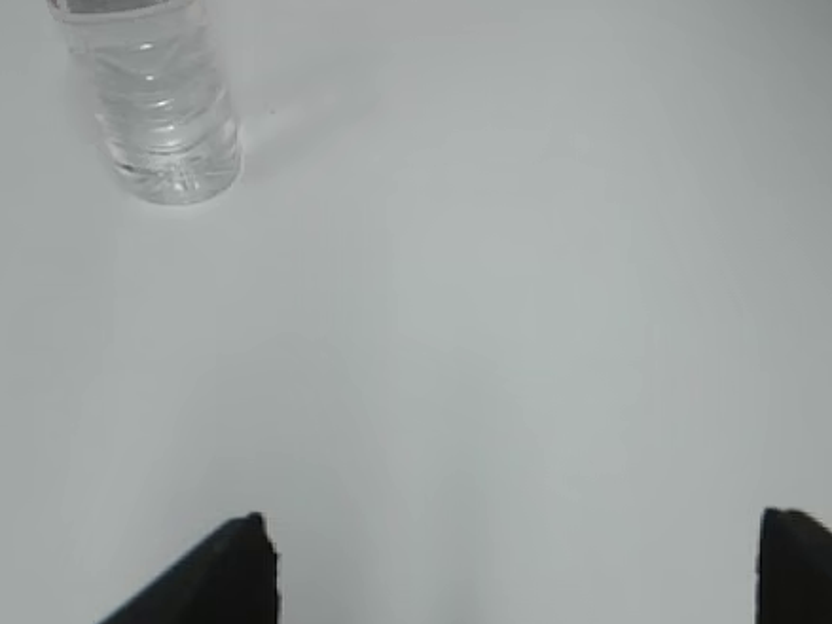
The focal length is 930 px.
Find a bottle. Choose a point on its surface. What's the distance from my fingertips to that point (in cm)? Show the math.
Where the fingertips would meet: pixel (514, 577), depth ≈ 12.1 cm
Bottle: pixel (133, 23), depth ≈ 38.3 cm
Ahead = object depth − fingertip depth = 38.3 − 12.1 = 26.2 cm
Right of the fingertips ≈ -15.8 cm
Down from the fingertips ≈ -17.2 cm
Straight-line distance = √(ahead² + right² + down²) = √(26.2² + (-15.8)² + (-17.2)²) = 35.1 cm
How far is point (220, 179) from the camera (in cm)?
46.9
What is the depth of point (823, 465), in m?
0.399
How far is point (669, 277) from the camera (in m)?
0.455
